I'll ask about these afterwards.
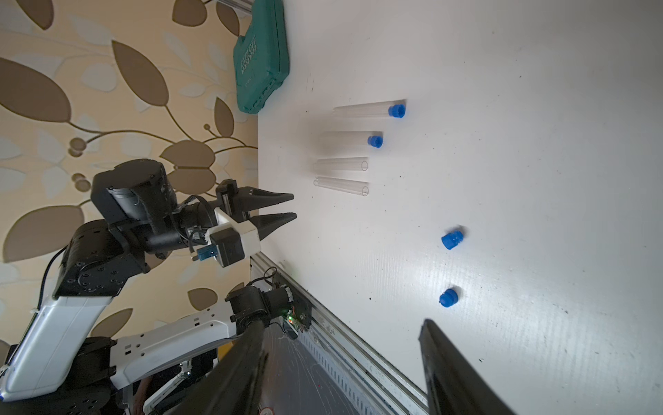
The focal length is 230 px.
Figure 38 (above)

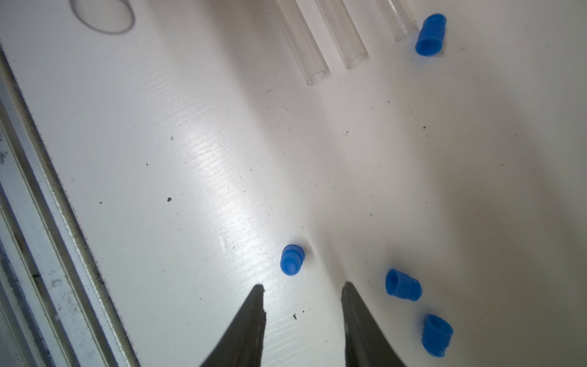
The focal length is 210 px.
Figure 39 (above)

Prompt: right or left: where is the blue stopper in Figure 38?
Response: Right

